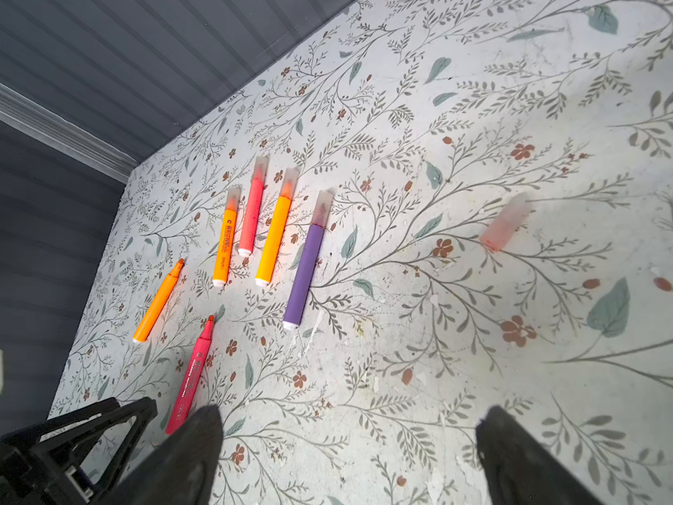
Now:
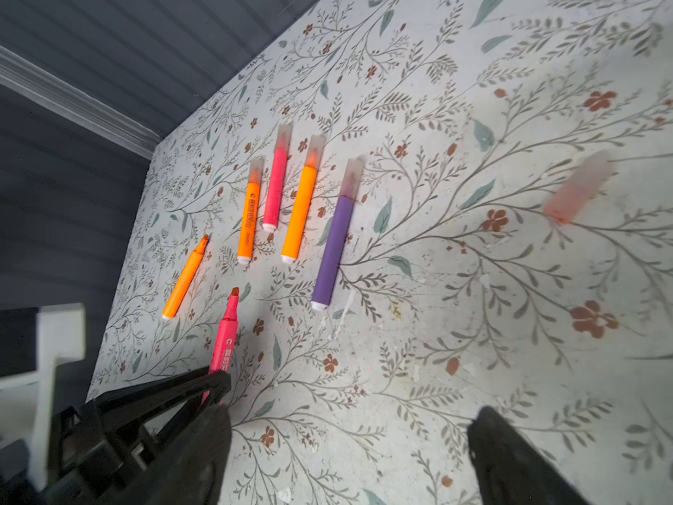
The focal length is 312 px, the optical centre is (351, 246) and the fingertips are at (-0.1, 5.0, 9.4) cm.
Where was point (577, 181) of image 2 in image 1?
[505, 216]
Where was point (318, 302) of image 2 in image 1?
[290, 322]
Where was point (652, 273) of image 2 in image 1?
[560, 292]
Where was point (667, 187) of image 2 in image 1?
[570, 223]
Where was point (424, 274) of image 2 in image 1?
[384, 295]
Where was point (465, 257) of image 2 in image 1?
[418, 280]
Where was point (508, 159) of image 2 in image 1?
[453, 196]
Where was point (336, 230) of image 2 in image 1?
[308, 255]
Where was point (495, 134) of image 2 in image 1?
[443, 175]
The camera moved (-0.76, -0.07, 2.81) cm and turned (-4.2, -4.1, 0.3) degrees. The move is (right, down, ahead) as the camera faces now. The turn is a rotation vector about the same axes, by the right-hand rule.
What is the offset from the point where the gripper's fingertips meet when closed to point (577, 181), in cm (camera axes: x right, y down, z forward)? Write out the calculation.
Same point in image 1: (505, 216)
Lens distortion: small
Corrected for the turn = (505, 216) rotated by (4.2, 4.1, -0.3) degrees = (535, 190)
Disparity in x = 535 - 577 = -42 px
Pixels from centre = 535 - 351 = 184 px
Depth = (focal length * move right - pixels from centre * move ahead) / disparity = (312 * (-0.76) - 184 * 2.81) / (-42) = (-237.12 - 517.04) / (-42) = -754.16 / (-42) = 18.0 cm
Right of the camera ~ 13.2 cm
Down from the camera ~ -3.5 cm
From the fingertips = (right, down, depth) - fingertips = (13.2, -3.5, 18.0) - (-0.1, 5.0, 9.4) = (13.3, -8.5, 8.6) cm
Between the fingers? no
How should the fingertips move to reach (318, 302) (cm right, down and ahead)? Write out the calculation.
Same point in image 1: (290, 322)
Lens distortion: small
Corrected for the turn = (290, 322) rotated by (4.2, 4.1, -0.3) degrees = (314, 298)
Disparity in x = 314 - 318 = -4 px, too small to triangulate
Depth ~ 26.6 cm
Right of the camera ~ -2.8 cm
Down from the camera ~ 4.5 cm
From the fingertips = (right, down, depth) - fingertips = (-2.8, 4.5, 26.6) - (-0.1, 5.0, 9.4) = (-2.7, -0.5, 17.2) cm
Between the fingers? no
